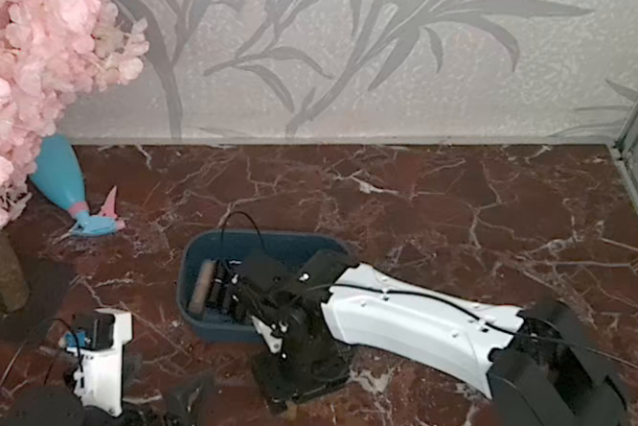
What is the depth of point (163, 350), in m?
0.98
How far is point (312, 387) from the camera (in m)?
0.81
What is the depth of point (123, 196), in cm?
115.6
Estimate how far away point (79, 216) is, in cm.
110.7
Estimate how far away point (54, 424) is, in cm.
53.3
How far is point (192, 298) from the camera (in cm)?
101.2
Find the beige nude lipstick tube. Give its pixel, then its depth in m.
(198, 305), 1.010 m
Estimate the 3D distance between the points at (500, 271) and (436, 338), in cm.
53.9
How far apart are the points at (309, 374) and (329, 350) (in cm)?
4.1
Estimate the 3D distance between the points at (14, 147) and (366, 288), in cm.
37.2
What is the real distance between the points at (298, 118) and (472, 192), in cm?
32.2
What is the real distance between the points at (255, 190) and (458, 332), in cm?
63.6
